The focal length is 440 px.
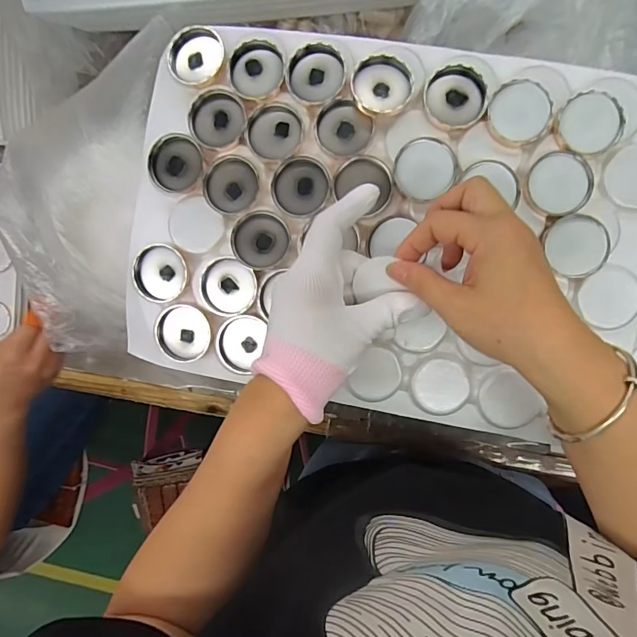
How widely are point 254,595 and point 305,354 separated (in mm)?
130

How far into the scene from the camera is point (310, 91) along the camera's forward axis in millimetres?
361

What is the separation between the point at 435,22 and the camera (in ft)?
1.347

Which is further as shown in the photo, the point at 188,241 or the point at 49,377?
the point at 49,377

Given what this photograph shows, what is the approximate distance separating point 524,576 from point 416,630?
0.209 ft

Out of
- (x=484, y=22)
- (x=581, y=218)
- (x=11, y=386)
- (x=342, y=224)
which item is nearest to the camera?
(x=342, y=224)

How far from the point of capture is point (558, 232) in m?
0.343

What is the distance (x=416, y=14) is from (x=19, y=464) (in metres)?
0.709

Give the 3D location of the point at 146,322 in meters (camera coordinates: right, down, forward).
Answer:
(-0.156, 0.004, 0.398)

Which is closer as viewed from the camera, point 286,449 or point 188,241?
point 286,449

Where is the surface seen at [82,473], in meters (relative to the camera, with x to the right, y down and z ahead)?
(-0.497, 0.326, 0.926)

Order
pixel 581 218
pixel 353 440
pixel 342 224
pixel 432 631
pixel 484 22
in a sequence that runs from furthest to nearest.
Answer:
pixel 353 440 > pixel 484 22 > pixel 581 218 > pixel 342 224 > pixel 432 631

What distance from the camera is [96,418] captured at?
888mm

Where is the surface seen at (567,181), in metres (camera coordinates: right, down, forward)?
(0.193, -0.106, 0.340)

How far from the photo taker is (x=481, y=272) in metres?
0.243

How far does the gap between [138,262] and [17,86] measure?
1.284 ft

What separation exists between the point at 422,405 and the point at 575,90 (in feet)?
0.894

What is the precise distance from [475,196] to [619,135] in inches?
6.36

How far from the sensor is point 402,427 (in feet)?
2.058

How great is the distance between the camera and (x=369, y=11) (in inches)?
20.68

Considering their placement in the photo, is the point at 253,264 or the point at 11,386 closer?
the point at 253,264

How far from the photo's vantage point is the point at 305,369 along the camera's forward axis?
26.4 cm

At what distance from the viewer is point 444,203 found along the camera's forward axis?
287 millimetres
